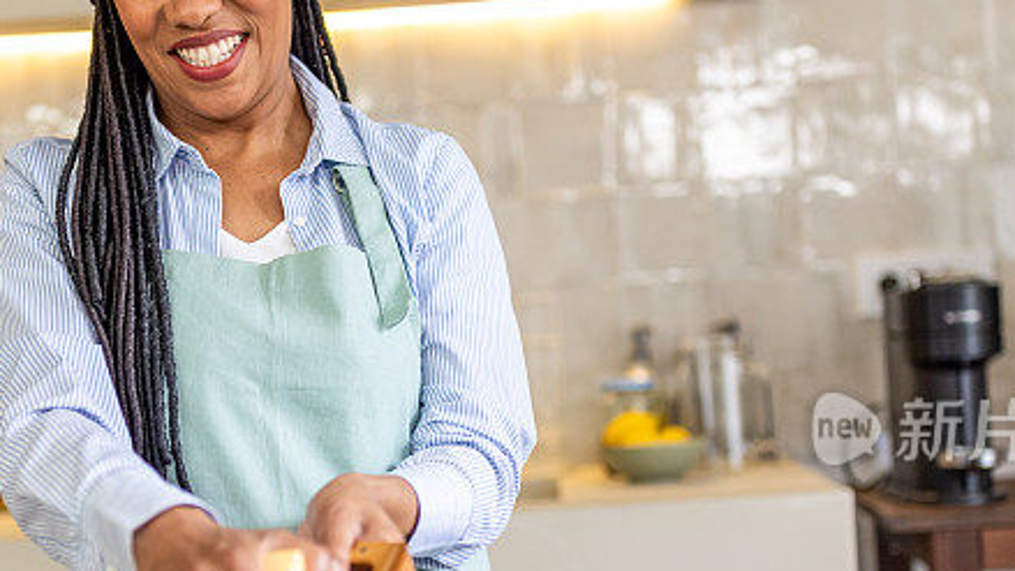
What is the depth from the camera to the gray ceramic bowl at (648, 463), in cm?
281.6
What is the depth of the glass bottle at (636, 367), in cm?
303.5
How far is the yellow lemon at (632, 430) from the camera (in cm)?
289.3
